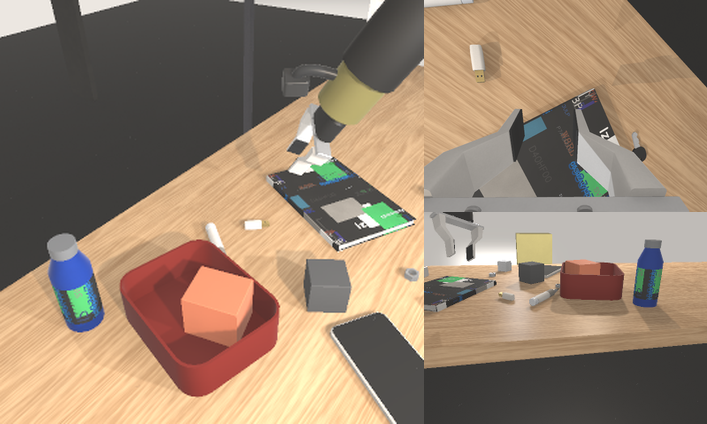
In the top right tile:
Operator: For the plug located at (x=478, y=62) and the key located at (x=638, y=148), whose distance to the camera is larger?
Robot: The key, I'd say.
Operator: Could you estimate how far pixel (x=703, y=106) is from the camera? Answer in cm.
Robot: The camera is 28.7 centimeters from pixel (x=703, y=106).
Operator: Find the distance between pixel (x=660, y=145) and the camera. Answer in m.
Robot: Pixel (x=660, y=145) sits about 0.259 meters away.
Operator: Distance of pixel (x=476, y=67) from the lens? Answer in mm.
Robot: Looks like 172 millimeters.
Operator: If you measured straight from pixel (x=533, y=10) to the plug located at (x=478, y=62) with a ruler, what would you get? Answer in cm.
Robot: Somewhere around 8.9 centimeters.
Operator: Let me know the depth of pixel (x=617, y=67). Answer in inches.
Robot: Its depth is about 9.3 inches.
